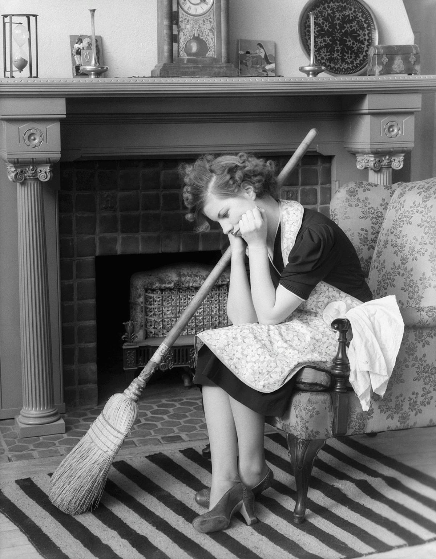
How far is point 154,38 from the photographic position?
2.67 meters

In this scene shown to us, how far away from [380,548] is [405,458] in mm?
404

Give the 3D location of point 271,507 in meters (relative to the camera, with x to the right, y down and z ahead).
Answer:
(0.15, 0.65, 2.07)

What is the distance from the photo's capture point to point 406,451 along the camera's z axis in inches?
89.8

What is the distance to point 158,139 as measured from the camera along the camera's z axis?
2783mm

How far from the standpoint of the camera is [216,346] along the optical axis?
190 cm

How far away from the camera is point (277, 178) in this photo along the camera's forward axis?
222 centimetres

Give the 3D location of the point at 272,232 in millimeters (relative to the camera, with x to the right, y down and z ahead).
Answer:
(151, -129, 2008)

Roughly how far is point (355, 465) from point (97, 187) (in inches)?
55.8

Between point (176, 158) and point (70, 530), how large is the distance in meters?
1.49

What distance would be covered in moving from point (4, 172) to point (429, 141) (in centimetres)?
174

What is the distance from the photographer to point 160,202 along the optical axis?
2918 mm

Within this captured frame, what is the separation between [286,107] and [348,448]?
4.35 feet

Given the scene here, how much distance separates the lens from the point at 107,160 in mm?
2834

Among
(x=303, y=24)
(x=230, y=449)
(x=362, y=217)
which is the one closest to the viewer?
(x=230, y=449)

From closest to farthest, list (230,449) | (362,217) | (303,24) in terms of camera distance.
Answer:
1. (230,449)
2. (362,217)
3. (303,24)

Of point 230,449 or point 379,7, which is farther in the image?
point 379,7

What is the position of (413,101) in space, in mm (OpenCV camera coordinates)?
(746, -678, 2764)

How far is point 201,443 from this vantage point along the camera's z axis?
2.57m

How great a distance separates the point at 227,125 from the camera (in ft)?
9.34

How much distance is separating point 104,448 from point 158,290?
1.05m

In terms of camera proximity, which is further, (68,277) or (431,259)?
(68,277)
